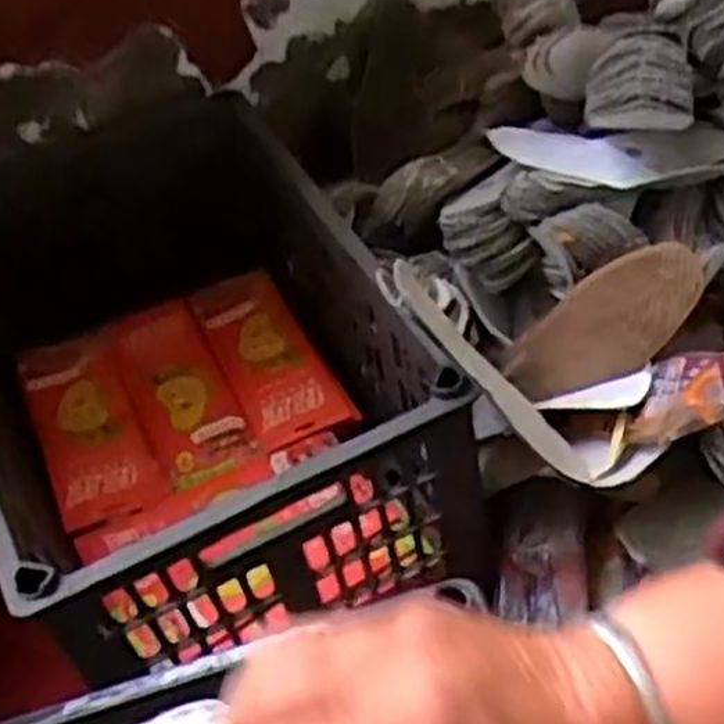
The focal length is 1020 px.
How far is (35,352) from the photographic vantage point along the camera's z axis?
3.630 feet

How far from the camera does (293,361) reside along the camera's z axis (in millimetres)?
1063

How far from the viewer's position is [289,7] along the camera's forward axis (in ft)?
3.856

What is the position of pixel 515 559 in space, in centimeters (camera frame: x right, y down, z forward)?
(12.9, 16.6, 84.3)

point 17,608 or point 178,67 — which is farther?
point 178,67

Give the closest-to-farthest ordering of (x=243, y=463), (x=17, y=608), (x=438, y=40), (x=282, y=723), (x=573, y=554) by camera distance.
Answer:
(x=282, y=723)
(x=17, y=608)
(x=573, y=554)
(x=243, y=463)
(x=438, y=40)

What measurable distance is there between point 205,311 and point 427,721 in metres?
0.927

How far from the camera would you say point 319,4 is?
1.200m

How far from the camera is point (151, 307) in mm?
1159

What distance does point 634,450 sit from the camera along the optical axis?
773mm

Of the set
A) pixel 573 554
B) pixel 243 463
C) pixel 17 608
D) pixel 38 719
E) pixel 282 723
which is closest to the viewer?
pixel 282 723

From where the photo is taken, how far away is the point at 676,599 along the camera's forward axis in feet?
0.983

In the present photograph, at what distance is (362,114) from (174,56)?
244mm

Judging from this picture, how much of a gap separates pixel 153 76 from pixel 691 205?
0.552 metres

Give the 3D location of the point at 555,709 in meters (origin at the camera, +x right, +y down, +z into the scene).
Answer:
(0.051, 0.092, 0.262)

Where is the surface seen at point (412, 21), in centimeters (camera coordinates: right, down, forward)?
(6.2, -39.8, 125.5)

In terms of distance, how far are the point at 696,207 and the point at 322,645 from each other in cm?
74.0

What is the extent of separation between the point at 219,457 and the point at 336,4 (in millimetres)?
553

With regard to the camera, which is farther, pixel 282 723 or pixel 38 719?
pixel 38 719

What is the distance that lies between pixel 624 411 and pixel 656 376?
0.037 m

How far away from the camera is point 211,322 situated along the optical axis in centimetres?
112.3

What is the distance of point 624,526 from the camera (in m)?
0.800

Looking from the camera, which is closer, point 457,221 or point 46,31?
point 457,221
